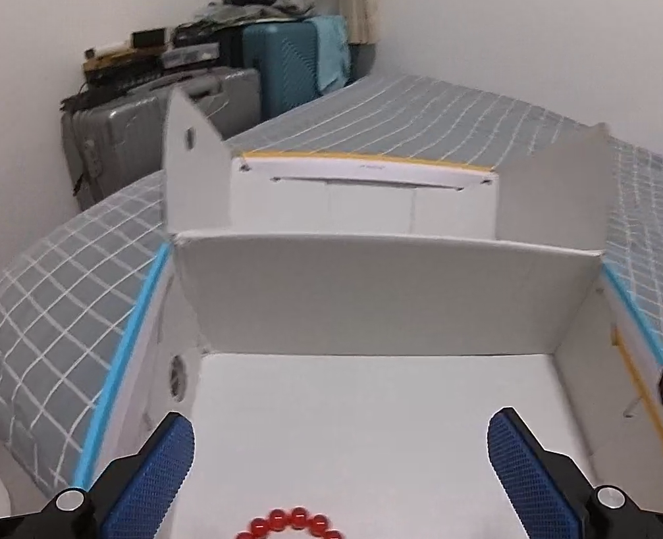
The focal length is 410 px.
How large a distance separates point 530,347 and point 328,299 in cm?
19.5

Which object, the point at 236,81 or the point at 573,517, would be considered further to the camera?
the point at 236,81

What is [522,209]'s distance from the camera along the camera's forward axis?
429 millimetres

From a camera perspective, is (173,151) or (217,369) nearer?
(173,151)

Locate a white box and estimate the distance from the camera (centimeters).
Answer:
(389, 288), 29.2 centimeters

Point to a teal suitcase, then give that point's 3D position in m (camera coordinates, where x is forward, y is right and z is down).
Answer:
[287,61], at (0.964, -0.116, -0.551)

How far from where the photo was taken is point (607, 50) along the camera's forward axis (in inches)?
33.26

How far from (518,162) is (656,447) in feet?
1.173

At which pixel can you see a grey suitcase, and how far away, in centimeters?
(145,137), 70.9 centimeters

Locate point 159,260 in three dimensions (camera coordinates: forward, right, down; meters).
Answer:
(0.240, -0.108, -0.008)

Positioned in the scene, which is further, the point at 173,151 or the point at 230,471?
the point at 173,151

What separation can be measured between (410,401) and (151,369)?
0.643 ft

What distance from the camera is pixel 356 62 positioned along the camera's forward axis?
1.291 meters

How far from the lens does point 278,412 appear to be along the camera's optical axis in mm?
291

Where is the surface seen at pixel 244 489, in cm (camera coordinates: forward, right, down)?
(24.0, -6.0, 14.7)

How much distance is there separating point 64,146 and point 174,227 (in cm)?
75.7

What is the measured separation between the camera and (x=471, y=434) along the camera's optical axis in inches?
10.99

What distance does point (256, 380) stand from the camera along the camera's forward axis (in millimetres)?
313

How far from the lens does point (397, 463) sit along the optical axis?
260mm

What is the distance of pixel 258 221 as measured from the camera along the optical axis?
48.5cm
